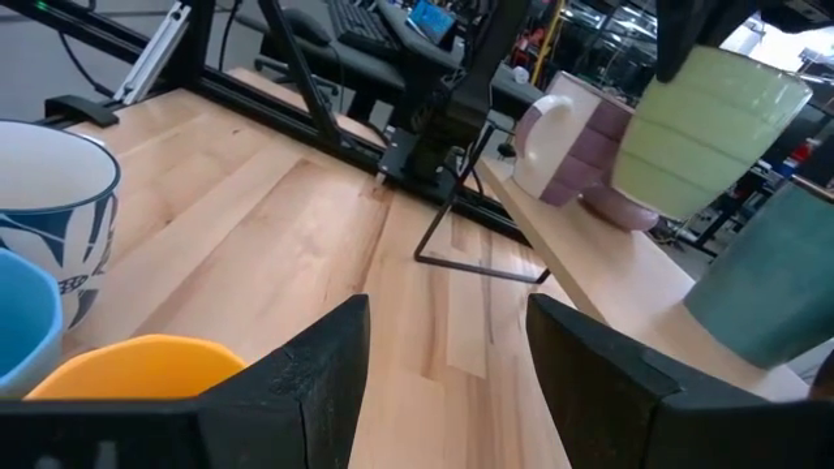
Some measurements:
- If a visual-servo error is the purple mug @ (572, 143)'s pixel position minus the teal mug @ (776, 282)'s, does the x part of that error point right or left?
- Left
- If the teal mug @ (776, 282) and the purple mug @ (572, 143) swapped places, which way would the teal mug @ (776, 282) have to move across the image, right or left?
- Left
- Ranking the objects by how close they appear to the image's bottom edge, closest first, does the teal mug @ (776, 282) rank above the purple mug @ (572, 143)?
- Yes
